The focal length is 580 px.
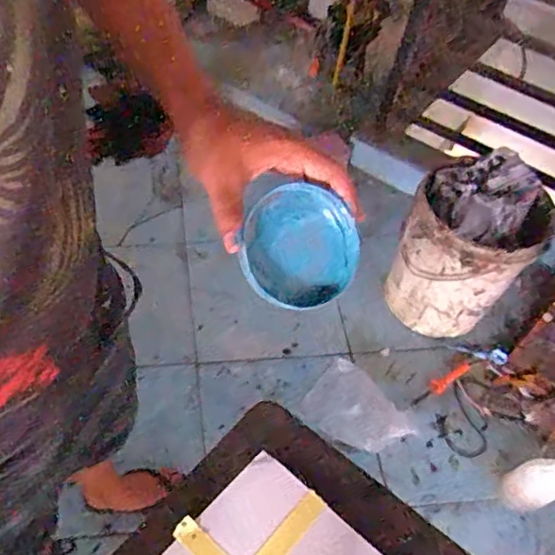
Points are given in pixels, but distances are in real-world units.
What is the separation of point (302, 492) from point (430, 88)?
1577mm

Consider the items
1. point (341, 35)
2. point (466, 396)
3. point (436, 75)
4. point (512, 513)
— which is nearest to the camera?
point (512, 513)

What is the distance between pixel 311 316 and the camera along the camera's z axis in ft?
5.039

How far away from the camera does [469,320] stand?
4.829 feet

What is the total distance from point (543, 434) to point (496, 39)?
114.2 cm

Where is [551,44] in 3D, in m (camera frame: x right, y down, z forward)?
(0.790, -0.669, 1.821)

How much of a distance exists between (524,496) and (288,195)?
3.456 ft

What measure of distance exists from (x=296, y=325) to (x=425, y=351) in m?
0.356

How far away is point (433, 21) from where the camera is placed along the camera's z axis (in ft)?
6.062

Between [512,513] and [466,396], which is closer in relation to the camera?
[512,513]

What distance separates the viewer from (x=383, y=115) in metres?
1.924

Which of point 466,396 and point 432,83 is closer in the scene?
point 466,396

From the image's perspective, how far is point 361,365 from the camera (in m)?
1.496

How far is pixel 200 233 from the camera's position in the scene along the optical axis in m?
1.658

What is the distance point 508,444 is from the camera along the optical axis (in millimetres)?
1351

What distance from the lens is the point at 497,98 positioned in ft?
5.903

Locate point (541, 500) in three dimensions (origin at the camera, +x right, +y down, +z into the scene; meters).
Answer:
(0.532, 0.455, 1.192)

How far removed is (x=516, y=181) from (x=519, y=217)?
86 mm

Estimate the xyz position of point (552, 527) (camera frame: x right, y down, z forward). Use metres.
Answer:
(0.585, 0.535, 1.254)

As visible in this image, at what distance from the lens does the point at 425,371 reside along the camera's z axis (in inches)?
60.53

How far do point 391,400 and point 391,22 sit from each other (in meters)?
1.207

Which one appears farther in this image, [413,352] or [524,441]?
[413,352]

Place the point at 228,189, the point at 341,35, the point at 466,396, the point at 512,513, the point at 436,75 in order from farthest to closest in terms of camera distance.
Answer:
the point at 341,35
the point at 436,75
the point at 466,396
the point at 512,513
the point at 228,189
